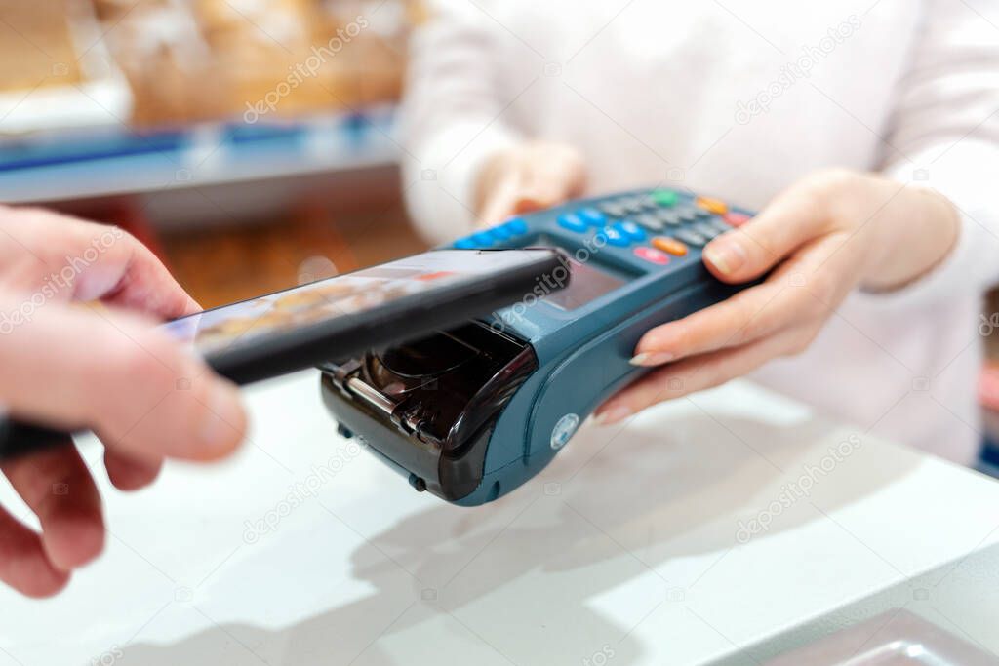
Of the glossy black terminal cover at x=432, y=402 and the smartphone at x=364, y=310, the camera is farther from the glossy black terminal cover.
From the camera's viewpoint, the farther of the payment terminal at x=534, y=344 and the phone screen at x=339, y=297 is the payment terminal.
